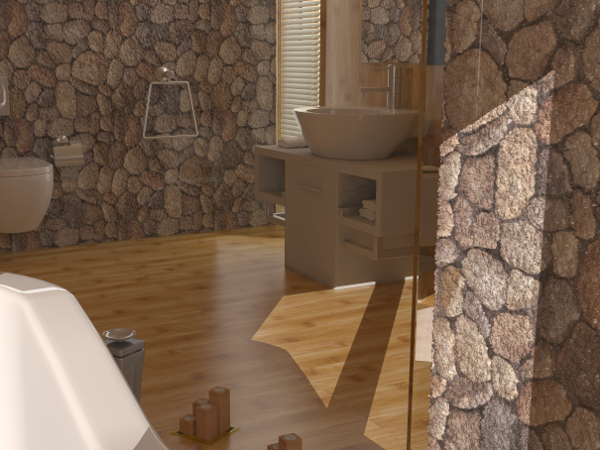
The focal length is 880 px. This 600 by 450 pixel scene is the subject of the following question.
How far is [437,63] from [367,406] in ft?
3.65

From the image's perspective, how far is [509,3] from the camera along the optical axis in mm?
1814

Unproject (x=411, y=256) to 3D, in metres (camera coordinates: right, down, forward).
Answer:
(0.51, 0.15, 4.13)

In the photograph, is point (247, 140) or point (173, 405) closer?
point (173, 405)

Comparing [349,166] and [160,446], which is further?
[349,166]

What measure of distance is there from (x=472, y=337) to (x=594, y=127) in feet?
1.87

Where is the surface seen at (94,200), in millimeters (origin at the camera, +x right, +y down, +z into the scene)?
(-1137, -135, 4815)

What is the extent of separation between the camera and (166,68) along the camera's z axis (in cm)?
488

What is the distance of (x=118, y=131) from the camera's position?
4819 mm

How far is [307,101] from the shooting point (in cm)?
504

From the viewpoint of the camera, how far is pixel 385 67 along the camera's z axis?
416cm

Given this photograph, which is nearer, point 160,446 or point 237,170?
point 160,446

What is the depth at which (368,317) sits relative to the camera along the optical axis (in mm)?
3550

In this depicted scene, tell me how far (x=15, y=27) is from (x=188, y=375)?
2433mm

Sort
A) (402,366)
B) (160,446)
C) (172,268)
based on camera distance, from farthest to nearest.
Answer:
(172,268)
(402,366)
(160,446)

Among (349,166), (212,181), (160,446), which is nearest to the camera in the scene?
(160,446)

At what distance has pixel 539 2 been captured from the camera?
5.73 feet

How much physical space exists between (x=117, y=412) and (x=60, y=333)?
19cm

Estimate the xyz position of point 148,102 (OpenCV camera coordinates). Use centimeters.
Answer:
(-82, -67, 476)

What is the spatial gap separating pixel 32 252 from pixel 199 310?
1476 millimetres

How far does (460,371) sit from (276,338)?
4.32ft

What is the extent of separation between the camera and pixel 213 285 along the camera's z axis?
401cm

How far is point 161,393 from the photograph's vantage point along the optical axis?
273 centimetres
